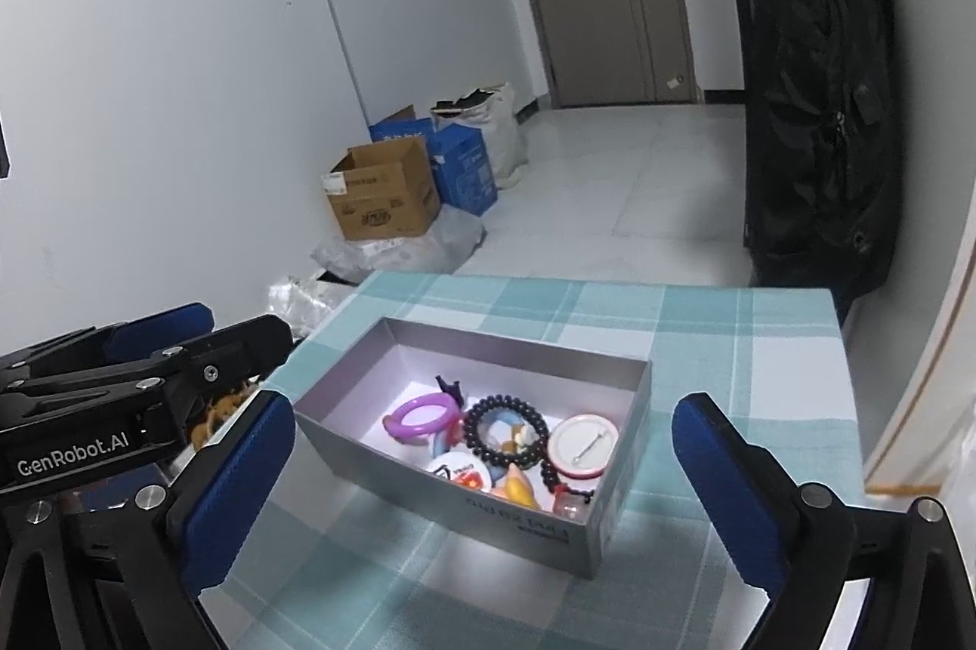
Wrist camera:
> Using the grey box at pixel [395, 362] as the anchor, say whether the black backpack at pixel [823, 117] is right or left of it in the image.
Right
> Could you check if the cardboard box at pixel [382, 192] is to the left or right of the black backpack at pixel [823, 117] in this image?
Left
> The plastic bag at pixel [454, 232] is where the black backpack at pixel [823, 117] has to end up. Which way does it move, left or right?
Left
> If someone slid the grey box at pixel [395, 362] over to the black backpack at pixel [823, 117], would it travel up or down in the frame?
Up
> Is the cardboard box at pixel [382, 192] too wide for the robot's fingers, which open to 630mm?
No
